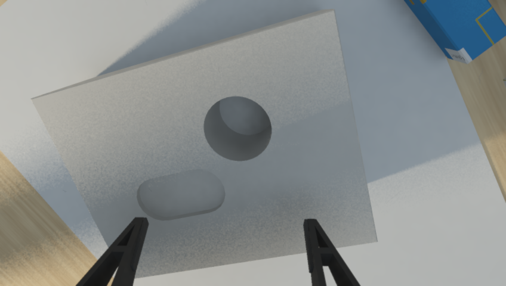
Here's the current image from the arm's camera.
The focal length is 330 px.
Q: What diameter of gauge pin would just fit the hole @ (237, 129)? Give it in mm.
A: About 30mm
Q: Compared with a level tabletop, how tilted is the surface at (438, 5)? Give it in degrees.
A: About 0 degrees
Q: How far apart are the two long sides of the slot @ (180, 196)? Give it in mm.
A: About 24mm
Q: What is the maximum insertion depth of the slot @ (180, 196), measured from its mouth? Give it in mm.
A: About 3mm
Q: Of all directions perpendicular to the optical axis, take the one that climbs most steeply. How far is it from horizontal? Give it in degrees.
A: About 23 degrees
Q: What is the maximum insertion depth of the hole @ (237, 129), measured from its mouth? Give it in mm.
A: About 35mm
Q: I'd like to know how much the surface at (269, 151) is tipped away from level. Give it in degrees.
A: About 1 degree
